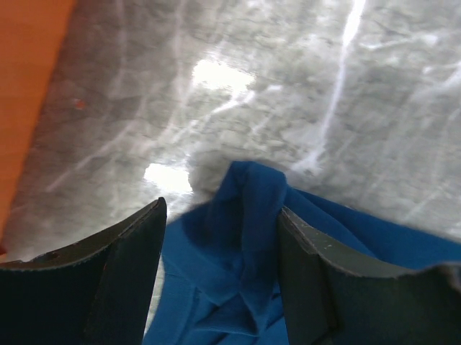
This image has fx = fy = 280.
Prompt: sideways move needed to align with the blue cloth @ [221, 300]?
Response: 1 mm to the right

